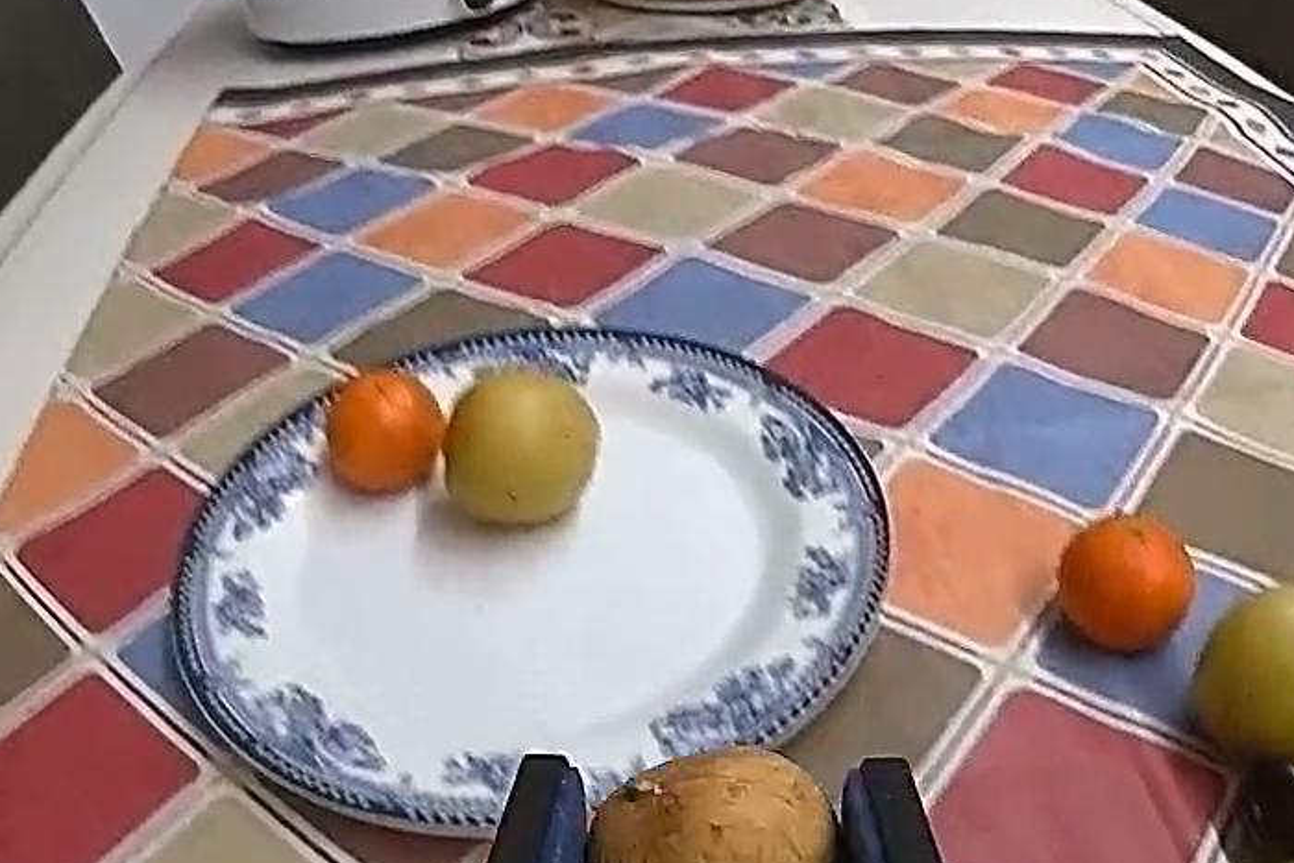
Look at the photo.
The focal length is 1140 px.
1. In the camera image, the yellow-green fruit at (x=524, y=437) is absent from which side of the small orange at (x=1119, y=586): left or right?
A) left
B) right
B
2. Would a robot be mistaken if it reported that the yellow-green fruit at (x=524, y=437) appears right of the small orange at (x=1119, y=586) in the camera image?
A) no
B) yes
B
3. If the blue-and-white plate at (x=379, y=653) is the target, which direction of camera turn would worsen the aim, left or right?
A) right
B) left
A
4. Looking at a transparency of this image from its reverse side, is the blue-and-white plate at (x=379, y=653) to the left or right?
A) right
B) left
A
